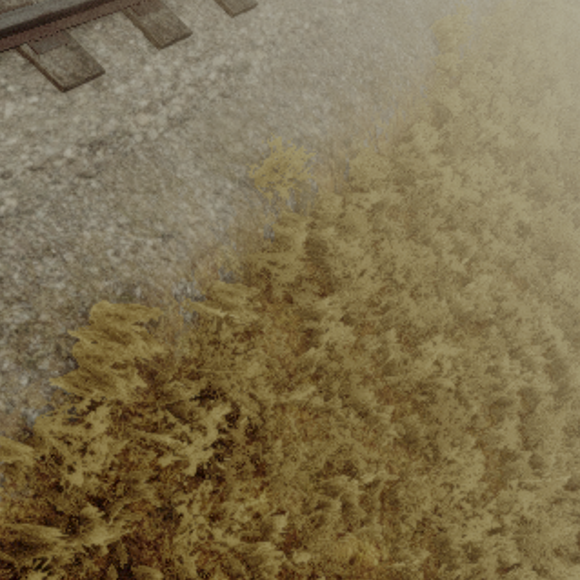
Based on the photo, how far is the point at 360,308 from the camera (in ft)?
18.5

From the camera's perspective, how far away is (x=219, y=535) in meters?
3.90

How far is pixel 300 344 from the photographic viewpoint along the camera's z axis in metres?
5.55

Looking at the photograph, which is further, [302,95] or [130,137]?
[302,95]

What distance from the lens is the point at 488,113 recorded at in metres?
9.43

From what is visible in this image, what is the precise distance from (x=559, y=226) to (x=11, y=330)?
23.3 ft

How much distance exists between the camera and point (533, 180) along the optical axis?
8779mm

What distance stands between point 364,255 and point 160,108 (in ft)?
7.88

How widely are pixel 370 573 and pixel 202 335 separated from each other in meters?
2.48

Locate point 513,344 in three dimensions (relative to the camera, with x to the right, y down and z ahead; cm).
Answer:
(271, 67, 669)

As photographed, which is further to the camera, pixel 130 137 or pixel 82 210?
pixel 130 137

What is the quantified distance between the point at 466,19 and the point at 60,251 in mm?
7796

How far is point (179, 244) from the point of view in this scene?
4.81 meters

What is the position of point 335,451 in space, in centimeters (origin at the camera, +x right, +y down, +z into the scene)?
(40, 140, 487)

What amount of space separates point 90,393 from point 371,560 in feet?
9.05

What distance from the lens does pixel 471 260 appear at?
24.2 feet

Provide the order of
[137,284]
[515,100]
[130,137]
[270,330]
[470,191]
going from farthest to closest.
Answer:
[515,100]
[470,191]
[270,330]
[130,137]
[137,284]

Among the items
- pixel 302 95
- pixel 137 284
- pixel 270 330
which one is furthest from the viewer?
pixel 302 95

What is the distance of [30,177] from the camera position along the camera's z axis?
4382 mm

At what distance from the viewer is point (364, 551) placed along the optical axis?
4805mm

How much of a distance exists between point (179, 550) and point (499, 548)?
9.91ft

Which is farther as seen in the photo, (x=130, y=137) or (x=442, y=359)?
(x=442, y=359)

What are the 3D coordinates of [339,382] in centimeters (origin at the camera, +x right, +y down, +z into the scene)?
(44, 80, 488)
